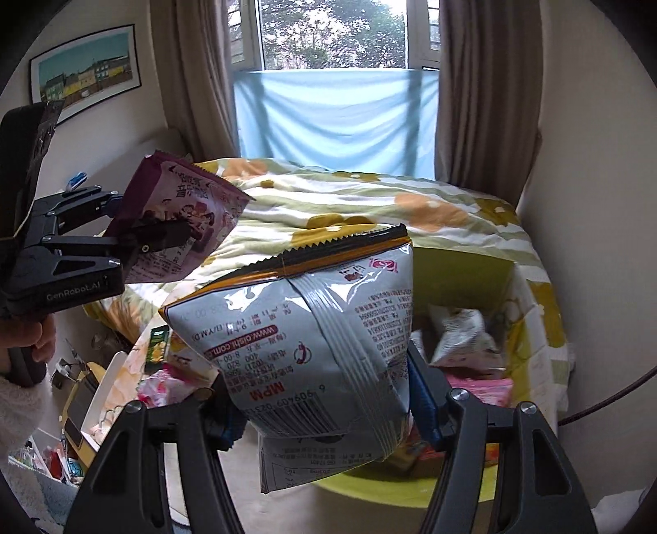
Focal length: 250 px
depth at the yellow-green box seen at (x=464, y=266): 336 millimeters
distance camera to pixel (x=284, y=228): 934 millimeters
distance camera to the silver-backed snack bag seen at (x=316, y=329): 76 millimeters
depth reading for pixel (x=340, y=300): 84 millimeters
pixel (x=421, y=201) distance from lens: 921 millimeters
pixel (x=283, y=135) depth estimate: 1408 millimeters
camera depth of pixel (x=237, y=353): 71 millimeters
